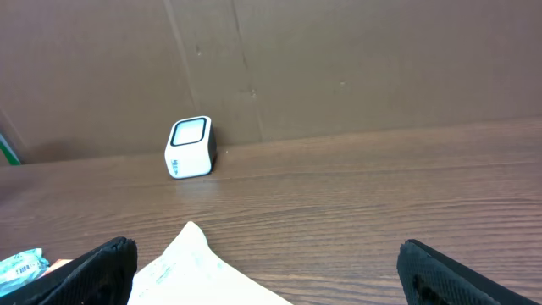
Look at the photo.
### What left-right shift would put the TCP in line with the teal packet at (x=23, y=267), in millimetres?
left by 326 millimetres

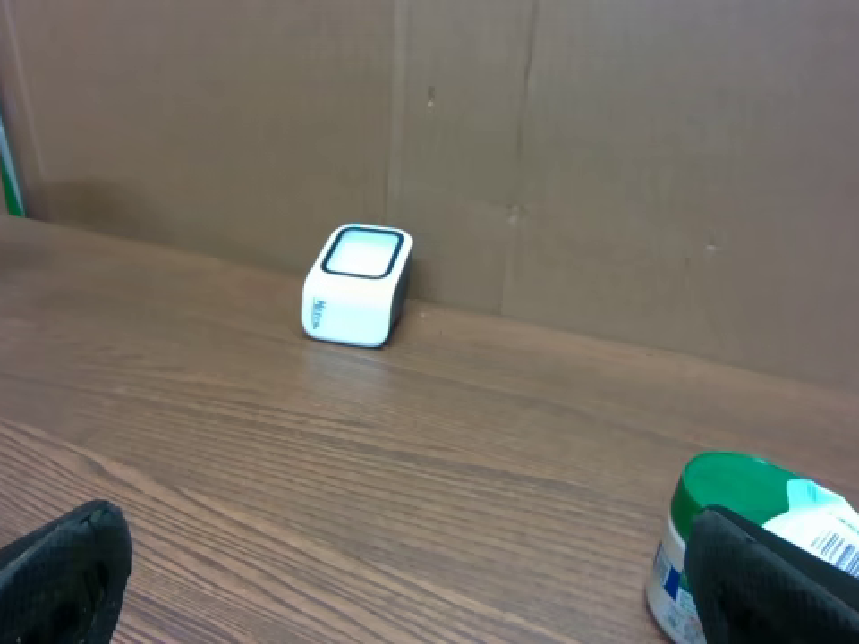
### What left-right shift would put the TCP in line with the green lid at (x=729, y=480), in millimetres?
right by 152 millimetres

